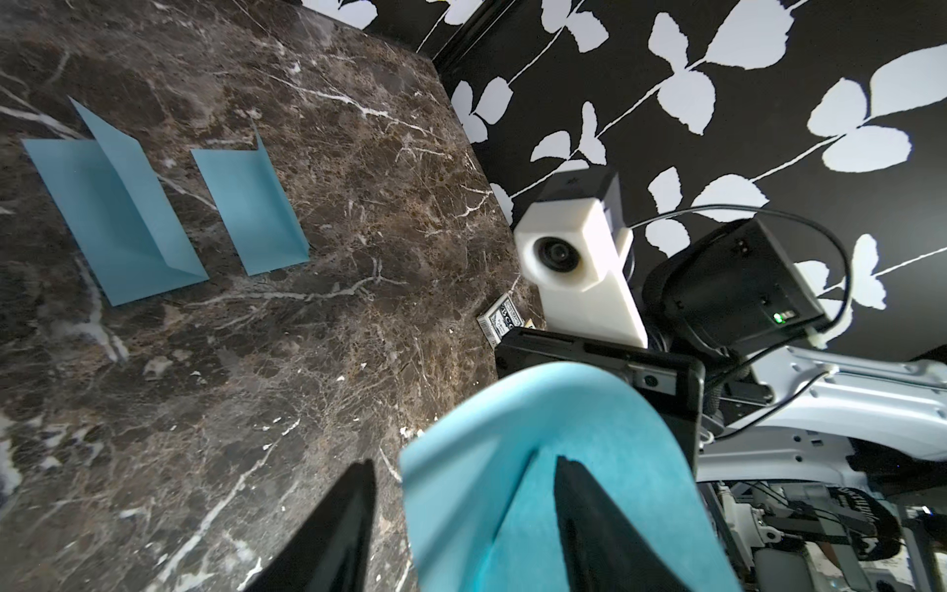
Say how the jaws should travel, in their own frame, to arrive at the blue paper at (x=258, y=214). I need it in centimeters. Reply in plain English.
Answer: The fingertips need to go 20.0cm to the left, 0.1cm up and 25.5cm forward.
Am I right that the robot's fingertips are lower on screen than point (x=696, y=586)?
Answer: No.
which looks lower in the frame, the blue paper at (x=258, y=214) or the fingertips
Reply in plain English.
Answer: In the frame, the fingertips appear lower than the blue paper at (x=258, y=214).
